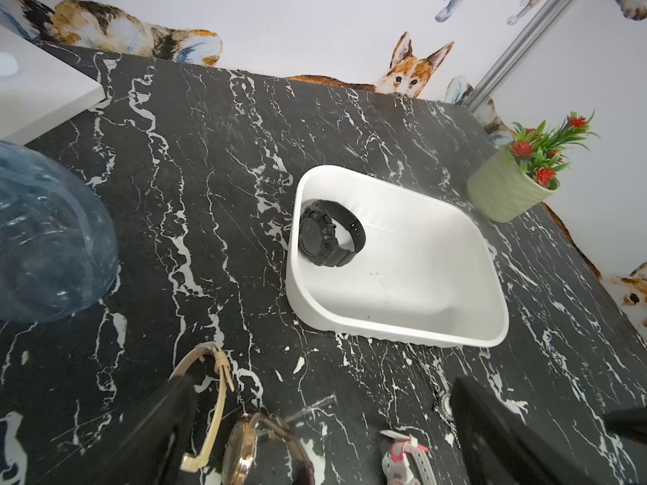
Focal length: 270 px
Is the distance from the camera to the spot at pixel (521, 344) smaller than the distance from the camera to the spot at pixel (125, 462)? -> No
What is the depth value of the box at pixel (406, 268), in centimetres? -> 34.9 cm
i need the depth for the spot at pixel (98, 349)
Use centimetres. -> 20.2 cm
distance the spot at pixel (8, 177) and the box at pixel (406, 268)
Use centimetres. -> 34.4 cm
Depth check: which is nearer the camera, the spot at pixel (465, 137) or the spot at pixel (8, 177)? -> The spot at pixel (8, 177)
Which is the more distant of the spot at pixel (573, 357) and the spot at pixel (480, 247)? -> The spot at pixel (573, 357)
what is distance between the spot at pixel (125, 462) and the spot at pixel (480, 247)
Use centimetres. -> 35.7 cm
